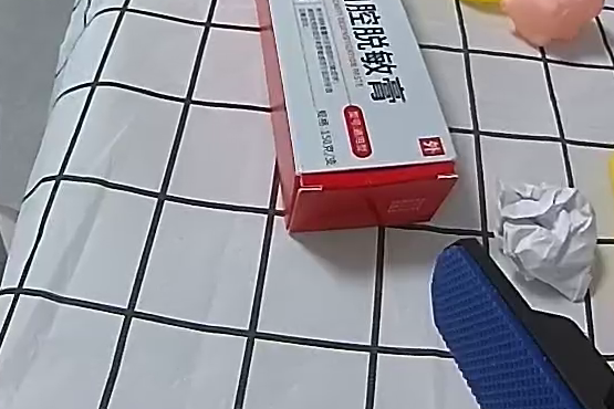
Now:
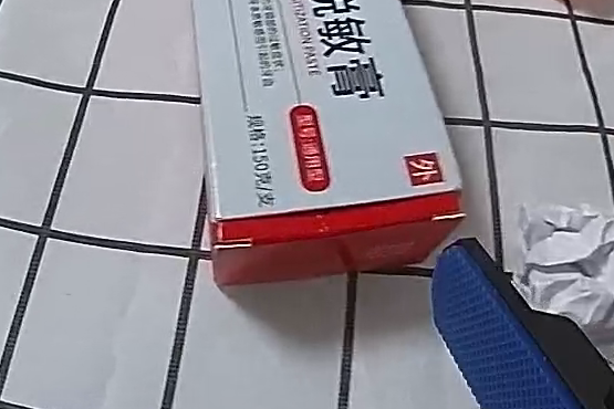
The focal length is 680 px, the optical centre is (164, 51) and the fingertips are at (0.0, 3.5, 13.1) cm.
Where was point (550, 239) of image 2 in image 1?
[518, 203]
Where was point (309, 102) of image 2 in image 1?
[356, 103]
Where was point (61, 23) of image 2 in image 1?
[164, 51]
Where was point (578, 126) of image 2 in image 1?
[544, 137]
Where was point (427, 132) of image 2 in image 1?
[434, 125]
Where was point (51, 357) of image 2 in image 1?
[171, 281]
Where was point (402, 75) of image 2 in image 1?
[418, 92]
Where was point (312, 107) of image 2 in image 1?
[358, 107]
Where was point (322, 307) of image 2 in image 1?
[362, 250]
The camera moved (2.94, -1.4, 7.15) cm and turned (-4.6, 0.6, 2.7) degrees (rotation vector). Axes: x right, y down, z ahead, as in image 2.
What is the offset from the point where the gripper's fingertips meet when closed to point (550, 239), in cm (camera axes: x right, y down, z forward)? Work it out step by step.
In image 1: (518, 203)
Lens distortion: noticeable, but triangulation still works here
With the camera's turn undone = (518, 203) rotated by (4.6, -0.6, -2.7) degrees = (510, 130)
Shift in y = 130 - 239 = -109 px
Pixels from centre = 130 - 51 = 79 px
Depth = (focal length * move down - pixels from centre * move ahead) / shift = (680 * (-1.4) - 79 * 7.15) / (-109) = (-952 - 564.85) / (-109) = -1516.85 / (-109) = 13.9 cm
Right of the camera: about 9.2 cm
Down from the camera: about 4.5 cm
From the fingertips = (right, down, depth) - fingertips = (9.2, 4.5, 13.9) - (0.0, 3.5, 13.1) = (9.2, 1.0, 0.8) cm
Would the fingertips close on that exact spot? no
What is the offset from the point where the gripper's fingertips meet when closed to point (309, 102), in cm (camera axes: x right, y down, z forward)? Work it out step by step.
In image 1: (356, 103)
Lens distortion: small
With the camera's turn undone = (356, 103) rotated by (4.6, -0.6, -2.7) degrees = (349, 39)
Shift in y = 39 - 102 = -63 px
Pixels from centre = 39 - 51 = -12 px
Depth = (focal length * move down - pixels from centre * move ahead) / shift = (680 * (-1.4) - (-12) * 7.15) / (-63) = (-952 - (-85.8)) / (-63) = -866.2 / (-63) = 13.7 cm
Right of the camera = (x - centre x) * depth / focal length = (309 - 164) * 13.7 / 680 = 2.9 cm
Down from the camera = (y - centre y) * depth / focal length = (102 - 51) * 13.7 / 680 = 1.0 cm
From the fingertips = (right, down, depth) - fingertips = (2.9, 1.0, 13.7) - (0.0, 3.5, 13.1) = (2.9, -2.5, 0.6) cm
Would the fingertips close on that exact spot? no
